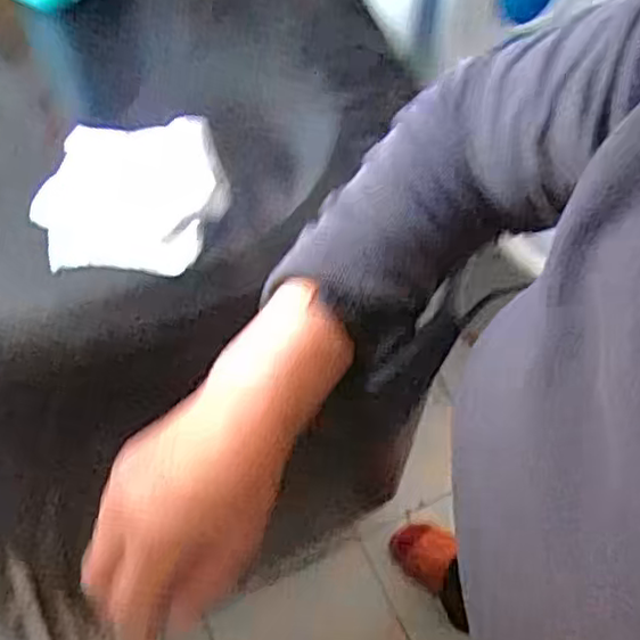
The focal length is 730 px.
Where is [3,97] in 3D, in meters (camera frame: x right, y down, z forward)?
(-0.389, -0.274, 0.911)

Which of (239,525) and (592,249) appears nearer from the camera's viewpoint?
(592,249)

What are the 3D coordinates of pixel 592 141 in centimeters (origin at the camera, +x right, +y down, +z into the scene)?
(11.6, -7.6, 30.9)

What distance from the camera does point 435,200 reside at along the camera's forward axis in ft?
1.264

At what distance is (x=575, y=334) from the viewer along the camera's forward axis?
0.281m

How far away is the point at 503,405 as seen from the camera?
0.344 metres

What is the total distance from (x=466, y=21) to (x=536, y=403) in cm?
103.9

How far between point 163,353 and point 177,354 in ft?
0.067

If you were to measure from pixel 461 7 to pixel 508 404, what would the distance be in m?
1.004

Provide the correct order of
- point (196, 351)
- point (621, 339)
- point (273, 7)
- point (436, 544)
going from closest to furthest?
point (621, 339), point (273, 7), point (196, 351), point (436, 544)

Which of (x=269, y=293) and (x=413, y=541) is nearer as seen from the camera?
(x=269, y=293)

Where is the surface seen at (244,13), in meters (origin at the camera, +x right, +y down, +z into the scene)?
(-0.084, -0.342, 0.820)

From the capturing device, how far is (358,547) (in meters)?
1.366

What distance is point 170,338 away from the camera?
108.1 centimetres

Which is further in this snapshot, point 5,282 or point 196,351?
point 5,282

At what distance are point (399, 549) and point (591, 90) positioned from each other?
119.2 centimetres

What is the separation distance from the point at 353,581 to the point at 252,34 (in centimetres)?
96.7

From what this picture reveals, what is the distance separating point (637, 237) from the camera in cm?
26.3

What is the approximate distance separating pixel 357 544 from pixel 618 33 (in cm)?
120.7

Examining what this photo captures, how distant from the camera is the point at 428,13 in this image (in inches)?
46.11

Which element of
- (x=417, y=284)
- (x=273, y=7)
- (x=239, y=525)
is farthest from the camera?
(x=273, y=7)

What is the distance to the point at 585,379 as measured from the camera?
280 millimetres

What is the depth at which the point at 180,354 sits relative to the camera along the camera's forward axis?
3.642ft
